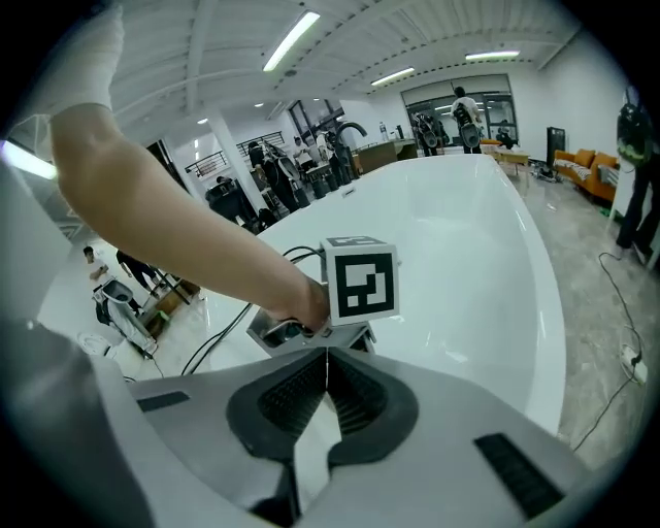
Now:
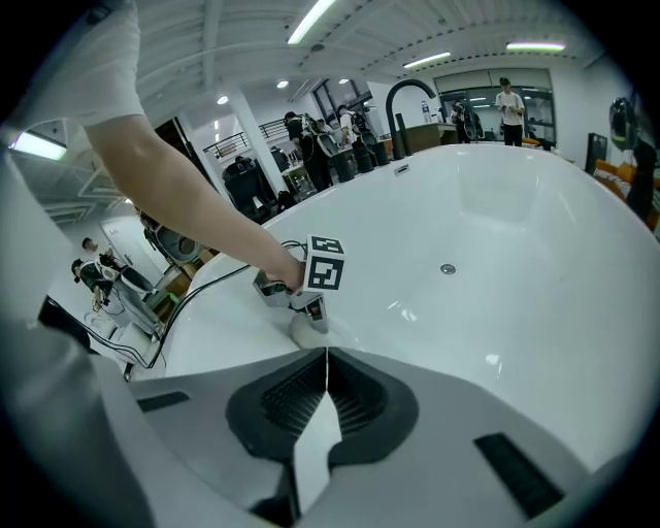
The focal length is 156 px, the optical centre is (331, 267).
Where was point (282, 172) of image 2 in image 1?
[261, 191]
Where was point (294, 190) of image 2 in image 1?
[273, 207]
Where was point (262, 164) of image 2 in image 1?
[242, 184]
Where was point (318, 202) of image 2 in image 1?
[285, 221]
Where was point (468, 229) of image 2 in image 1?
[418, 229]
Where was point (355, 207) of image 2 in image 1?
[312, 222]
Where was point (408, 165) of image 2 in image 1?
[355, 187]
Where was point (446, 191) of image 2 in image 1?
[395, 200]
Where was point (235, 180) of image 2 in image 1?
[219, 202]
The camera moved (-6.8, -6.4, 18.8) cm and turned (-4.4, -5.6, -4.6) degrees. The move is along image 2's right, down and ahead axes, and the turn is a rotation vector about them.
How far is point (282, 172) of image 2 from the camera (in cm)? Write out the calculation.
Match in image 1: (261, 191)
Lens distortion: too large to triangulate
Estimated depth ≈ 237.1 cm
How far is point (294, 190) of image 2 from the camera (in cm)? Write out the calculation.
Match in image 1: (273, 207)
Lens distortion: too large to triangulate
Estimated depth ≈ 260.2 cm
